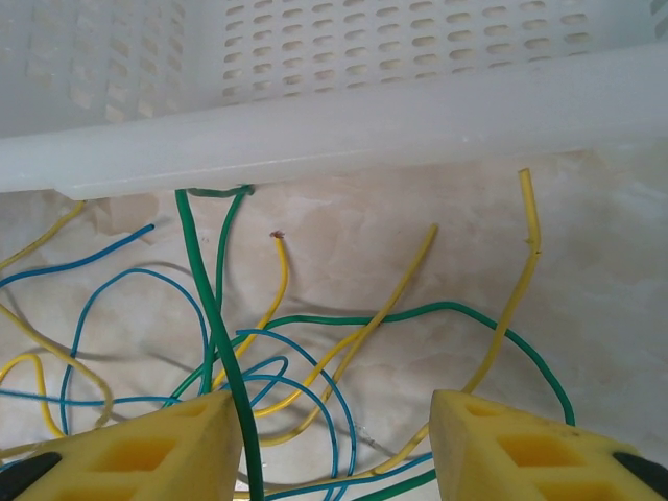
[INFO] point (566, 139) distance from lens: 6.8 cm
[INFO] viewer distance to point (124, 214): 21.4 cm
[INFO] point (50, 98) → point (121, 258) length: 9.1 cm
